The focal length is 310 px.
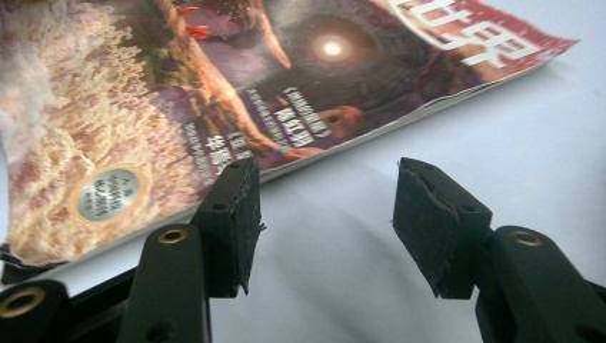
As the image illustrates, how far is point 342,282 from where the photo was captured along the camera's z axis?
0.352 feet

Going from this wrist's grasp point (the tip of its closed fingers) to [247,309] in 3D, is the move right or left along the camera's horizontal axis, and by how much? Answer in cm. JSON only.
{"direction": "left", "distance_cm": 2.7}

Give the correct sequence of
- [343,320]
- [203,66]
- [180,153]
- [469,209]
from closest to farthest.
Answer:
[469,209], [343,320], [180,153], [203,66]

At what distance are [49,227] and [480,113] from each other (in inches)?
7.53

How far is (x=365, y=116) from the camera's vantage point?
14.0 centimetres

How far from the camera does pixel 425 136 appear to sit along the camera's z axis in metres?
0.142

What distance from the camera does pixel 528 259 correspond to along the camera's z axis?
0.188 ft

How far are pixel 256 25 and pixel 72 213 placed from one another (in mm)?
140

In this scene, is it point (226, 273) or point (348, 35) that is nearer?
point (226, 273)

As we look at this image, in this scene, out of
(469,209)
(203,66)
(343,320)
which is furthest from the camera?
(203,66)

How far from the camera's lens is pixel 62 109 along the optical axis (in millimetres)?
152

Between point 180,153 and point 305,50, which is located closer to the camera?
point 180,153

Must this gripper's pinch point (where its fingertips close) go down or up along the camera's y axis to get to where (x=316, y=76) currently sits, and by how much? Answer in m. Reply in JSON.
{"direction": "up", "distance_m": 0.055}

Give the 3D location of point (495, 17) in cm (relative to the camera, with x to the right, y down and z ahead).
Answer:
(11.1, -8.8, 17.7)

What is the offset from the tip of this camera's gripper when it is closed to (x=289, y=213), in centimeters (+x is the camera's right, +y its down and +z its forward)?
(-1.4, 1.0, 1.1)

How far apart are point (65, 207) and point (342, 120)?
11.9 cm

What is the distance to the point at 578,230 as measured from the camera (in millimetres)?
114

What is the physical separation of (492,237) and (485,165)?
7.8cm

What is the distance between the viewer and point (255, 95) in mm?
153

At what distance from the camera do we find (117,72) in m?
0.166

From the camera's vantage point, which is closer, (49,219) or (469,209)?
(469,209)

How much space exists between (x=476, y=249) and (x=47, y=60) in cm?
22.5

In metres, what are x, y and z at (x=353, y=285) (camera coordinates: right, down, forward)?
(0.018, 0.039, 0.107)

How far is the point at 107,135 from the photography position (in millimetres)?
142

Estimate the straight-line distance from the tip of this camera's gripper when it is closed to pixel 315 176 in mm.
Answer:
21

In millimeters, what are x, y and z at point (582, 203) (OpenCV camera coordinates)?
(108, 13, 119)

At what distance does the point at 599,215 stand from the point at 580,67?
0.092 meters
